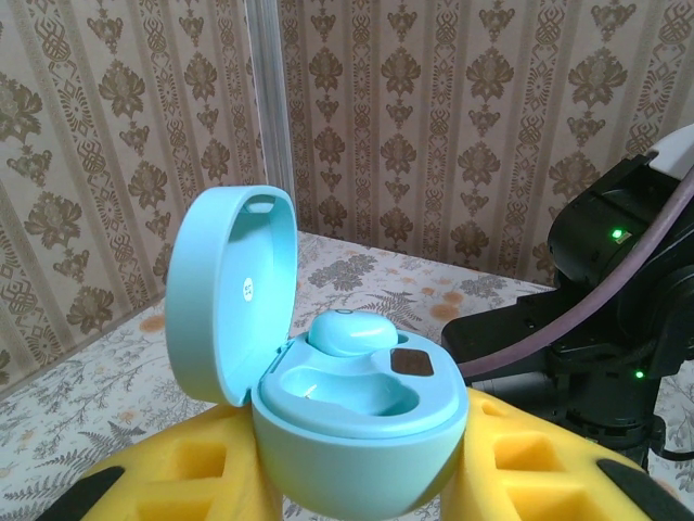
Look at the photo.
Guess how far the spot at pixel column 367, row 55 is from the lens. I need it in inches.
27.3

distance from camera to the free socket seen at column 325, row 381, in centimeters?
8.1

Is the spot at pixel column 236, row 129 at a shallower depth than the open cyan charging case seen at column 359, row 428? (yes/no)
no

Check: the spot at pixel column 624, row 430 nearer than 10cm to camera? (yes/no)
no

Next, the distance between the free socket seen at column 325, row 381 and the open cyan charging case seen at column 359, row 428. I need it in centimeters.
1.9

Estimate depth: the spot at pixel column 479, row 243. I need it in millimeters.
742

